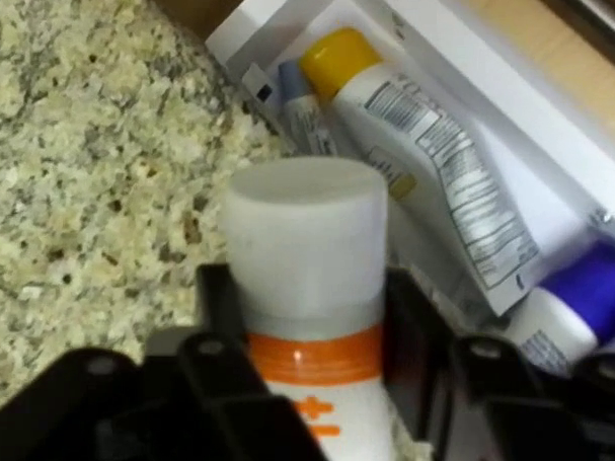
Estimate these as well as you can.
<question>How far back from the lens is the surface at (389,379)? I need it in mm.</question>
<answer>Around 170mm.</answer>
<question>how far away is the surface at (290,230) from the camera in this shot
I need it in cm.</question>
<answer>Around 15.0cm.</answer>
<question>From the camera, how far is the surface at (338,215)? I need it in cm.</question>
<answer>Around 15.1cm.</answer>
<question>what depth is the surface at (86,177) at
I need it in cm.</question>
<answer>Around 30.5cm.</answer>
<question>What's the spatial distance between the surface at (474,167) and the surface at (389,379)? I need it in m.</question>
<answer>Around 0.217m.</answer>
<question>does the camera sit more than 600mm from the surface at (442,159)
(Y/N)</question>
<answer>N.</answer>
